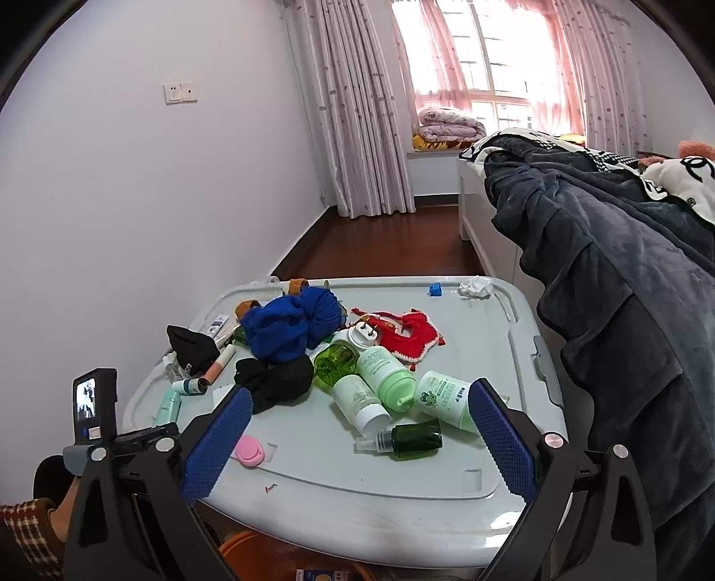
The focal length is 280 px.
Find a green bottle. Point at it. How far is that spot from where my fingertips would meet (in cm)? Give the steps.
Where the fingertips would meet: at (362, 386), depth: about 12.9 cm
Green bottle: at (336, 362), depth: about 31.7 cm
Ahead = object depth - fingertip depth = 31.7 - 12.9 = 18.8 cm
Right of the fingertips: about -2.9 cm
Down from the fingertips: about 2.4 cm
Total distance = sqrt(ahead^2 + right^2 + down^2) = sqrt(18.8^2 + (-2.9)^2 + 2.4^2) = 19.2 cm
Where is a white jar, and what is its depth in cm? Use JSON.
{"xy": [356, 400], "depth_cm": 27.5}
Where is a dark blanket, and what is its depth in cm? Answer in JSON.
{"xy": [592, 269], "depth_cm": 24.5}
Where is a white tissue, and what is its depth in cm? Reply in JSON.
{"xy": [477, 287], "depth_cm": 41.8}
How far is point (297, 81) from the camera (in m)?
1.396
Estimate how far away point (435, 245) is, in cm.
146.1
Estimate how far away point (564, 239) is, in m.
0.306
